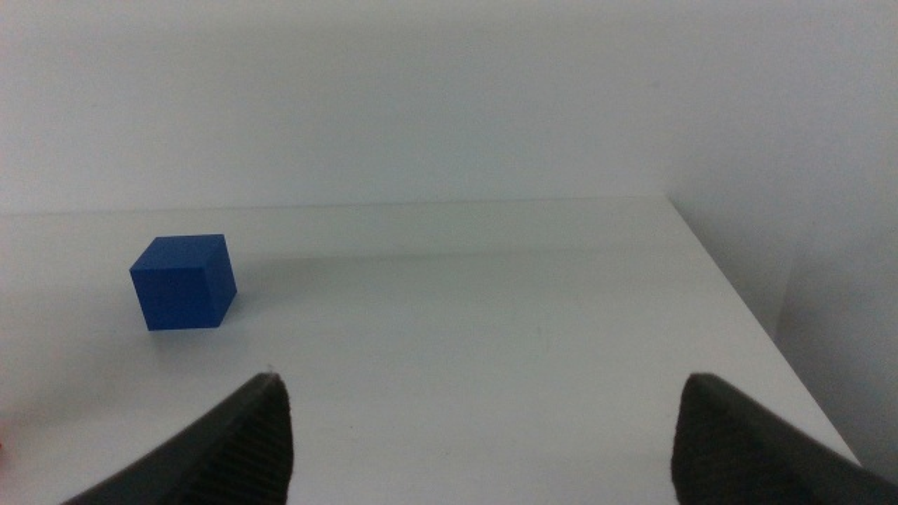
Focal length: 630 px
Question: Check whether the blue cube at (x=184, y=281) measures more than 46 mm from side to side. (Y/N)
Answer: Y

